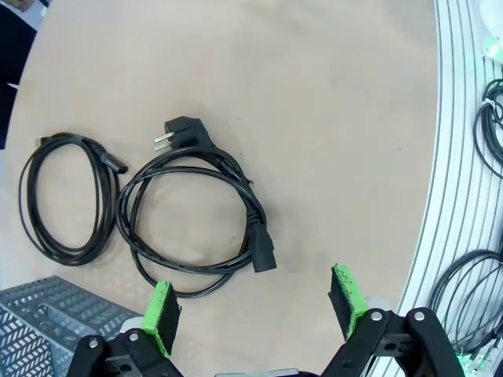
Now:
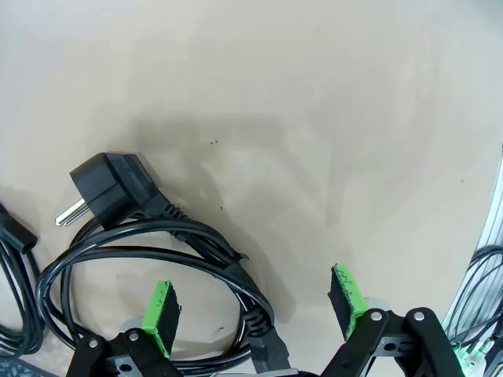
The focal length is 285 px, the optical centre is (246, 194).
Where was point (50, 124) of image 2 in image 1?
[150, 106]
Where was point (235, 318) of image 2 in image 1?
[243, 228]
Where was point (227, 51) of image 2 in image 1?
[244, 77]
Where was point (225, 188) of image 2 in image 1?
[241, 143]
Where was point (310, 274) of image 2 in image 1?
[290, 202]
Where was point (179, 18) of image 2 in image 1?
[221, 60]
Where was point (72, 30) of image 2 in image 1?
[166, 61]
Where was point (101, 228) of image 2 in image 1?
[171, 161]
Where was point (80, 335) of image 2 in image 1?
[136, 244]
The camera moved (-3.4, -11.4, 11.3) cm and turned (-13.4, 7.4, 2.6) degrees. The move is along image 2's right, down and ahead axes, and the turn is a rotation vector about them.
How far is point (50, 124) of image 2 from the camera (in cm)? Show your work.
Match in image 1: (150, 106)
Lens distortion: too large to triangulate
Depth ≈ 13.3 cm
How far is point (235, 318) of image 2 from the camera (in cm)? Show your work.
Match in image 1: (243, 228)
Lens distortion: too large to triangulate
Depth ≈ 18.0 cm
